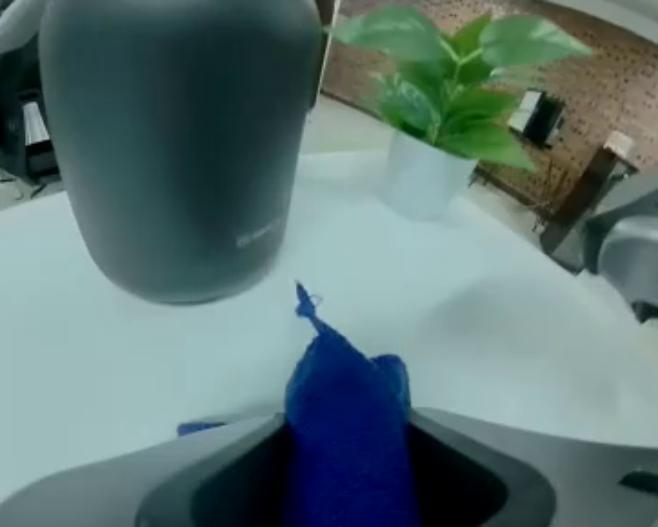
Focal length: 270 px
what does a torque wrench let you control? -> it lets you control how tightly a bolt or nut is turned.
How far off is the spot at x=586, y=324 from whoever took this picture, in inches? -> 8.5
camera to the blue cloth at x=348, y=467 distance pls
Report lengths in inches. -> 3.1
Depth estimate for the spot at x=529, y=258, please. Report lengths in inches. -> 11.3
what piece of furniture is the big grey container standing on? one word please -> table
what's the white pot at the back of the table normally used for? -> it's used for holding a plant.
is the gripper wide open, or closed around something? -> it's closed around something blue and soft.
